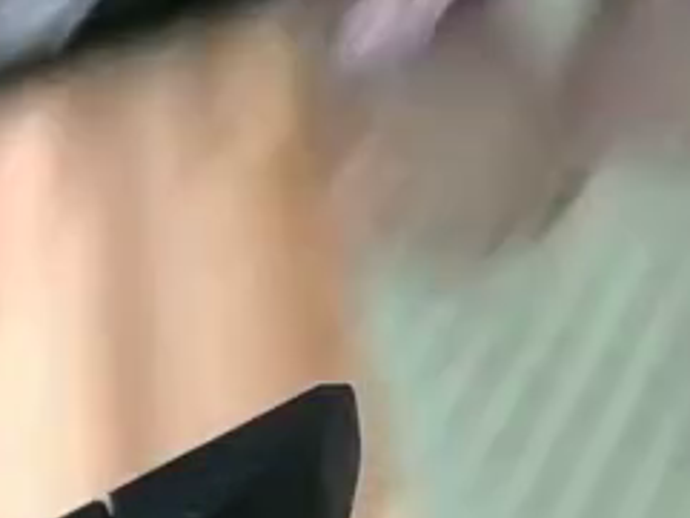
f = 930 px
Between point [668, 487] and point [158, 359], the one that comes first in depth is point [668, 487].
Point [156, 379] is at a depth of 39.5 centimetres.
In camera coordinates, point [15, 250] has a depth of 45.9 centimetres.
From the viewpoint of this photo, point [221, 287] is 41.0 centimetres away.
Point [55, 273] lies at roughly 44.4 centimetres from the camera.
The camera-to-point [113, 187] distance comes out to 46.3 centimetres.
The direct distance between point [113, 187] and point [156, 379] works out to 10.9 centimetres.
